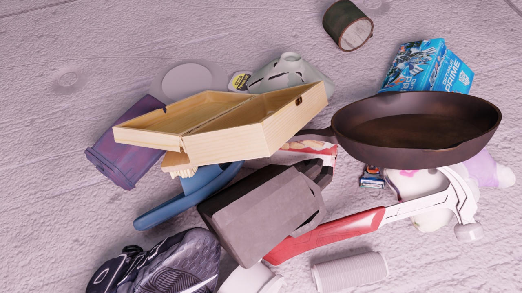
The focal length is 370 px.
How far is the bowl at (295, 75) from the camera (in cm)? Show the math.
Opposite edges: (247, 80), (335, 86)
Physical span across the view ~ 17.3 cm
Span in the image = sqrt((335 - 247)**2 + (86 - 80)**2) = 88 px
Depth = focal length * physical span / span in the image = 370 * 17.3 / 88 = 72.7 cm
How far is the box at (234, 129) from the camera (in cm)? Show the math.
Opposite edges: (113, 130), (328, 103)
Physical span across the view ~ 34.2 cm
Span in the image = sqrt((328 - 113)**2 + (130 - 103)**2) = 217 px
Depth = focal length * physical span / span in the image = 370 * 34.2 / 217 = 58.3 cm
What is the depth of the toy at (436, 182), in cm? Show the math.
Opposite edges: (413, 224), (508, 167)
Physical span across the view ~ 18.1 cm
Span in the image = sqrt((508 - 413)**2 + (224 - 167)**2) = 111 px
Depth = focal length * physical span / span in the image = 370 * 18.1 / 111 = 60.3 cm
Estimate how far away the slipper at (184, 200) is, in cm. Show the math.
Opposite edges: (133, 226), (243, 160)
Physical span across the view ~ 21.4 cm
Span in the image = sqrt((243 - 133)**2 + (226 - 160)**2) = 128 px
Depth = focal length * physical span / span in the image = 370 * 21.4 / 128 = 61.9 cm
